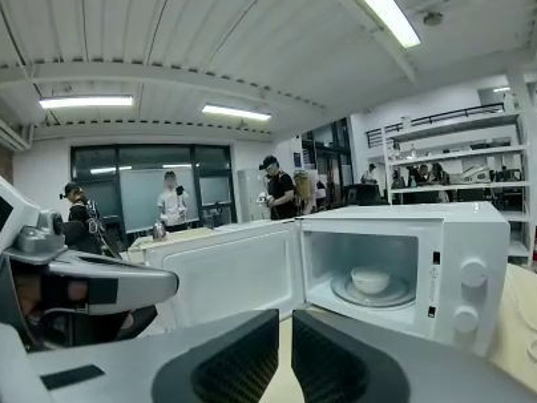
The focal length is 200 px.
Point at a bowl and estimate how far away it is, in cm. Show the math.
Pixel: (368, 281)
Endpoints: (351, 279), (387, 285)
Size in the image = √((387 - 351)² + (285 - 279)²) = 36 px
Real size ≈ 8.7 cm
Distance from the camera = focal length · real size / size in the image = 200 · 8.7 / 36 = 48.3 cm
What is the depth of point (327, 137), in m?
5.32
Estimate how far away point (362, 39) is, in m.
1.87
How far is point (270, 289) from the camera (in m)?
0.48
